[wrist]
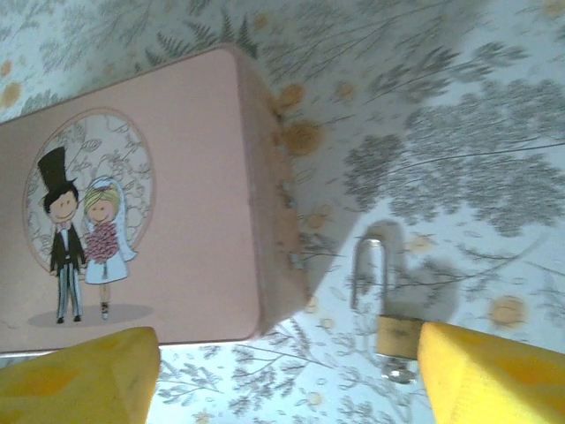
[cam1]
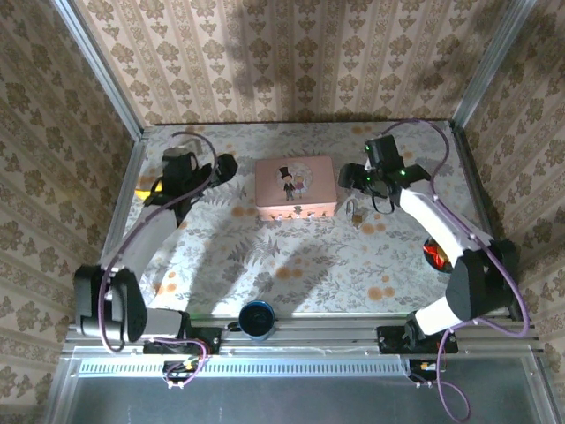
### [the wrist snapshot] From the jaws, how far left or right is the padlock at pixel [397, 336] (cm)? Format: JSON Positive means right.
{"right_cm": 7.3}

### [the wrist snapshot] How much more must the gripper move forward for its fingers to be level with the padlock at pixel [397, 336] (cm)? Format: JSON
{"answer_cm": 9.9}

